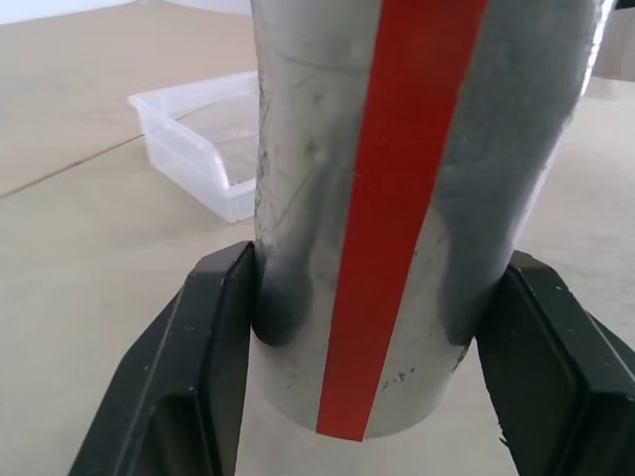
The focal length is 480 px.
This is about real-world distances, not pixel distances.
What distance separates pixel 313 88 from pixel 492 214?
30mm

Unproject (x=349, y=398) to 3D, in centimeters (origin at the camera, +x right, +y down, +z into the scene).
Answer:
(0.6, 3.0, 8.8)

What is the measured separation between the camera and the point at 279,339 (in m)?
0.086

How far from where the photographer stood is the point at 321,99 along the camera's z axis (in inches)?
2.35

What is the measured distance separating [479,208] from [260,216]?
0.035m

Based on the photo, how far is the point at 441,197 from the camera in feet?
0.207

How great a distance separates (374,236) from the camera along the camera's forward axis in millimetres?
67

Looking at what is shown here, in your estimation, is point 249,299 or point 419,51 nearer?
point 419,51

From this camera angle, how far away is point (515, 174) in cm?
6.3

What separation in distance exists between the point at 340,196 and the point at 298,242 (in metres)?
0.011

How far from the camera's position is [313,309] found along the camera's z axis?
77 mm

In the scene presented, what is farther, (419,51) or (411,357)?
(411,357)

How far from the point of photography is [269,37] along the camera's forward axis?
0.204 feet

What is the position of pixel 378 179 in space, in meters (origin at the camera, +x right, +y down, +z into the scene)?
(0.008, -0.008, 0.062)

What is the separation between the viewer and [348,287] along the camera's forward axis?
0.238 ft

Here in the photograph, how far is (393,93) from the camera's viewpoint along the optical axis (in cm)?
5.7

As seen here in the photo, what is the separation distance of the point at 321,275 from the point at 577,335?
3.7cm

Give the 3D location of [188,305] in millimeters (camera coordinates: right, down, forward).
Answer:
(-19, 10, 72)

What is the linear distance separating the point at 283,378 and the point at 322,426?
0.043 ft

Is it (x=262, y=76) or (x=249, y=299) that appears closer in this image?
(x=262, y=76)
